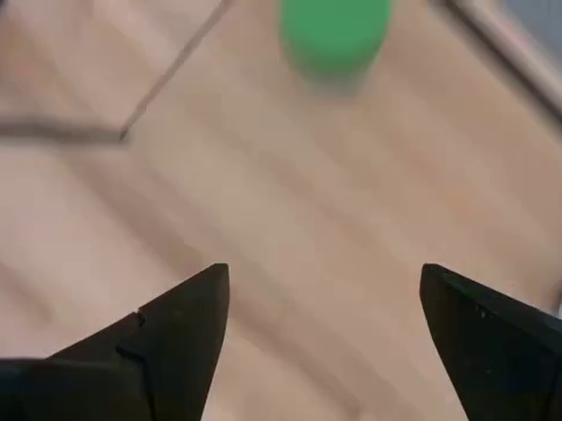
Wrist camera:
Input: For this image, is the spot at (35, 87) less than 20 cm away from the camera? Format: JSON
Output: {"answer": false}
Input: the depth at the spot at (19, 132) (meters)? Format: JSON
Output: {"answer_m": 0.33}
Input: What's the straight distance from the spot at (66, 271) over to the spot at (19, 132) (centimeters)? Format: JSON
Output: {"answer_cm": 13}
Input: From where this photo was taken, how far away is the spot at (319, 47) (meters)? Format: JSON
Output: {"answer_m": 0.15}
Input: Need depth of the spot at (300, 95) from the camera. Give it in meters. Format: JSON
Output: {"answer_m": 0.25}
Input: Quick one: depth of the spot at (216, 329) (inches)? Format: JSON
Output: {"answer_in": 4}
